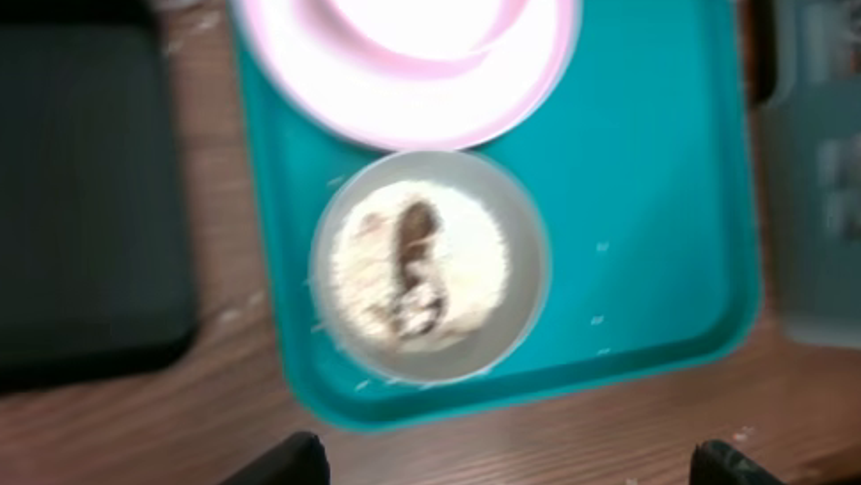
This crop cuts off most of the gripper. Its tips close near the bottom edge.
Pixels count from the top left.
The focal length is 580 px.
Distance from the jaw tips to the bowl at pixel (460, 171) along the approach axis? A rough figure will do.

23 centimetres more.

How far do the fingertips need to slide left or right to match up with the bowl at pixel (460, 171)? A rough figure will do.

For the bowl at pixel (460, 171): 3 centimetres to the left.

